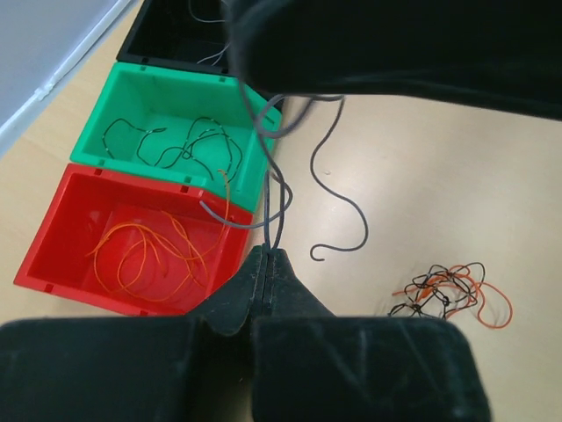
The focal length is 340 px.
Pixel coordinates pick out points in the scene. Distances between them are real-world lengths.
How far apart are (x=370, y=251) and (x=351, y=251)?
0.019 metres

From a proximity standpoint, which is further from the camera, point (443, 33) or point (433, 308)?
point (433, 308)

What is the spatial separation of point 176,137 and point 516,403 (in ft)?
1.443

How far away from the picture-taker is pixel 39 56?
446 millimetres

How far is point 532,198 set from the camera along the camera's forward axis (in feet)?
1.193

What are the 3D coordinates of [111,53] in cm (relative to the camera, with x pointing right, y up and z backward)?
(-23.7, 22.5, -47.1)

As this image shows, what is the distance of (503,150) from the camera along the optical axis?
38.3 centimetres

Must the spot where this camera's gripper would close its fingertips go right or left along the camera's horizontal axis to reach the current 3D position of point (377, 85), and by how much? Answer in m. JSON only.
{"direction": "right", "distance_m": 0.023}

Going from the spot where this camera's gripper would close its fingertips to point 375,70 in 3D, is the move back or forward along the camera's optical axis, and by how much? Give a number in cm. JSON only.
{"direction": "back", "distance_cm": 8.8}

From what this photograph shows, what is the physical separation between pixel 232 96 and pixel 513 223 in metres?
0.322

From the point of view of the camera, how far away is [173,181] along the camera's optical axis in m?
0.311

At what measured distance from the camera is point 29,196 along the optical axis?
408 mm

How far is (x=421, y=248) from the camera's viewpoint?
14.01 inches

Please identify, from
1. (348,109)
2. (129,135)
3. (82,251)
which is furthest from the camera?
(348,109)

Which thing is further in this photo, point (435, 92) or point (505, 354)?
point (505, 354)

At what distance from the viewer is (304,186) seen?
387mm

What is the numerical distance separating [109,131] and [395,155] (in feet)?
1.026

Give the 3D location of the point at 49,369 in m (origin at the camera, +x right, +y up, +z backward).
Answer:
(-0.022, -0.014, -0.032)

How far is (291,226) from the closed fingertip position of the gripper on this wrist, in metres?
0.224

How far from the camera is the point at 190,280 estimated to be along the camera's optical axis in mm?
357

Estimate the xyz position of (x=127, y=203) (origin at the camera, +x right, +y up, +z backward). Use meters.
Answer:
(-0.171, 0.014, -0.375)

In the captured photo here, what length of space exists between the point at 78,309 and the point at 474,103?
407 millimetres

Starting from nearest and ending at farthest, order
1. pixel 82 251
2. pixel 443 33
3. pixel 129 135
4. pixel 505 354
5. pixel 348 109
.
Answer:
pixel 443 33 < pixel 505 354 < pixel 82 251 < pixel 129 135 < pixel 348 109

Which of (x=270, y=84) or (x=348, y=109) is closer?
(x=270, y=84)

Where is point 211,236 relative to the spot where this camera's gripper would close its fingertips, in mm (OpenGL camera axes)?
(-72, -6, -220)

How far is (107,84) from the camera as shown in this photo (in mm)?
352
